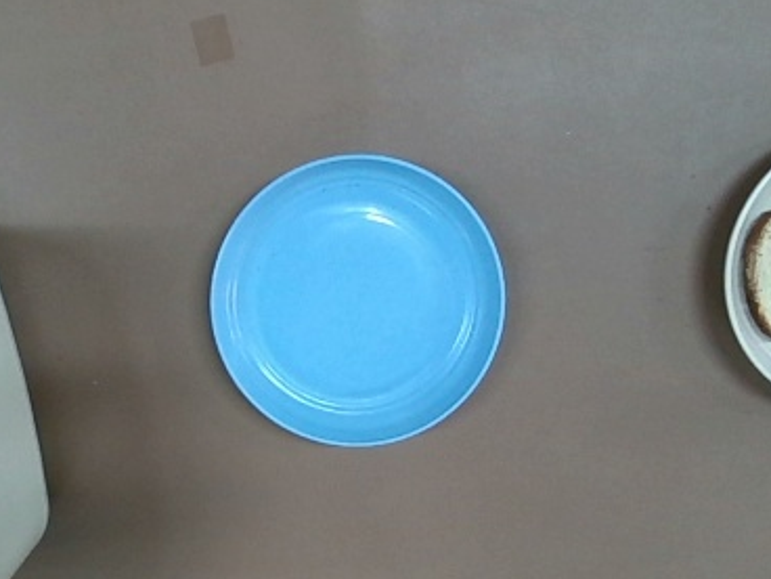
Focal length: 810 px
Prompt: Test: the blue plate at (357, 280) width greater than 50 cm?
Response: No.

